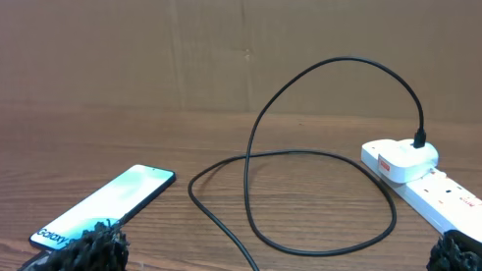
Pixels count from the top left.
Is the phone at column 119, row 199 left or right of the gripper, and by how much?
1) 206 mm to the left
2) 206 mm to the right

1) 206 mm to the left

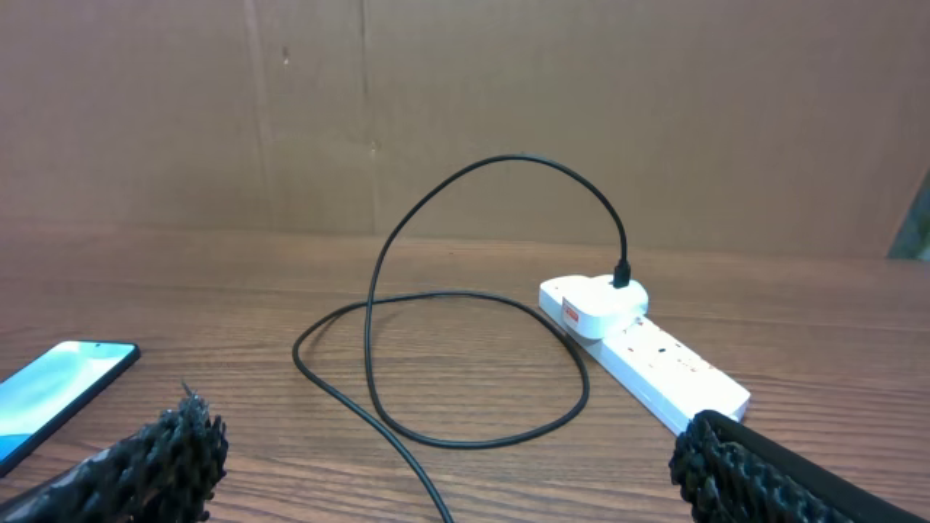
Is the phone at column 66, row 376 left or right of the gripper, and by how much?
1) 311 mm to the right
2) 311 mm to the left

2) 311 mm to the left

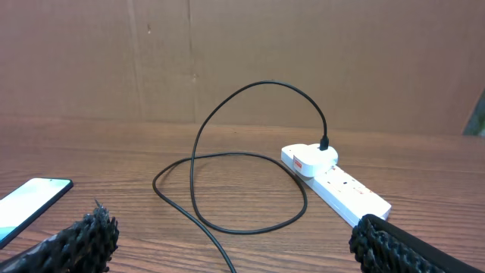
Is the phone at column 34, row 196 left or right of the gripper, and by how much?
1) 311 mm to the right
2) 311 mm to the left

2) 311 mm to the left

